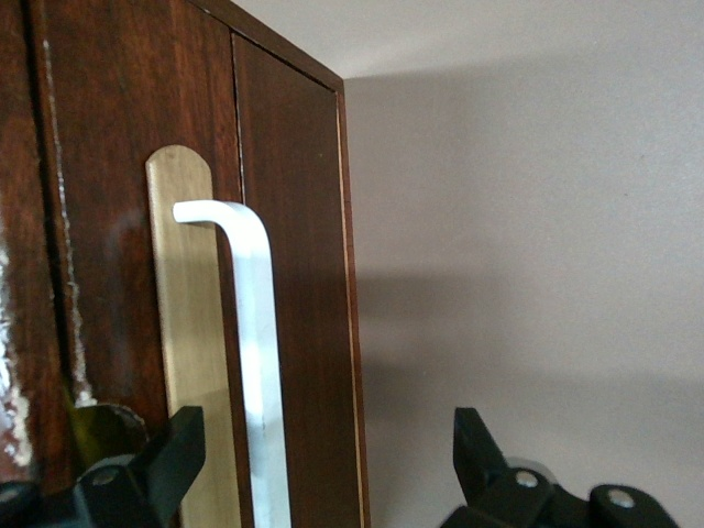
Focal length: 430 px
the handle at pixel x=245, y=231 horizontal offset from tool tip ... 2.7 centimeters left.
